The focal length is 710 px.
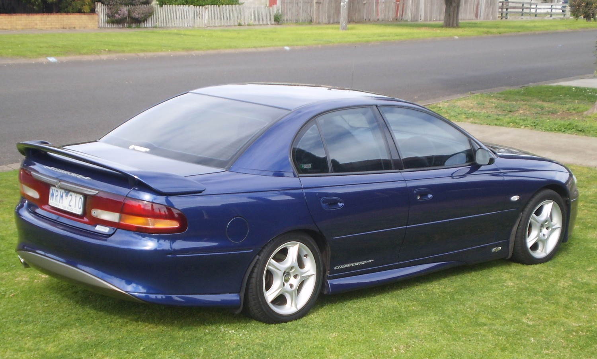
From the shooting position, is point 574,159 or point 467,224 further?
point 574,159

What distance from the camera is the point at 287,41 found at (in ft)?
93.4

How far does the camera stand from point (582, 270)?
583 cm

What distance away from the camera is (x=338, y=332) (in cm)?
436

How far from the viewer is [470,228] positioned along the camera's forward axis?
5453mm

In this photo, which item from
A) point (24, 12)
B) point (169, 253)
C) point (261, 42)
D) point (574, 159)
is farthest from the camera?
point (24, 12)

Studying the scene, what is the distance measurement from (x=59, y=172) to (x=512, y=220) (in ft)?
11.5

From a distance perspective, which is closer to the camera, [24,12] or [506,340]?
[506,340]

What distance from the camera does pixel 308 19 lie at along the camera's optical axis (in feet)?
147

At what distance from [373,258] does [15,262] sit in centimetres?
262

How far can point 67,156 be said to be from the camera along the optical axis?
4223 millimetres

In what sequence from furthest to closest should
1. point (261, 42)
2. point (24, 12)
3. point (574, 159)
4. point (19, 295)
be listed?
1. point (24, 12)
2. point (261, 42)
3. point (574, 159)
4. point (19, 295)

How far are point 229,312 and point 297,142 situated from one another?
1.17 m

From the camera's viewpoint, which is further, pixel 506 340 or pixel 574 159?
pixel 574 159

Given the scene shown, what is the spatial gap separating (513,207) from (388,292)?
1320 mm

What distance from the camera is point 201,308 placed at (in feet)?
14.8

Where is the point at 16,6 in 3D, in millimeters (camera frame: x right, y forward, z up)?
(-13326, 33750, 8182)

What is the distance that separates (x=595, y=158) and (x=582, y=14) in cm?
513

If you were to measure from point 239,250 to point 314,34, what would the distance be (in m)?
29.8

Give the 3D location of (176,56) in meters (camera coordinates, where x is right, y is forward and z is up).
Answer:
(-3.77, 21.98, 3.79)

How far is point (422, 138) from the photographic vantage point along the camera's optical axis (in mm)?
5332

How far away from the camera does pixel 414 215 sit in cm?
502

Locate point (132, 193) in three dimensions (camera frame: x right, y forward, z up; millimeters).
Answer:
(-906, 3902, -74)
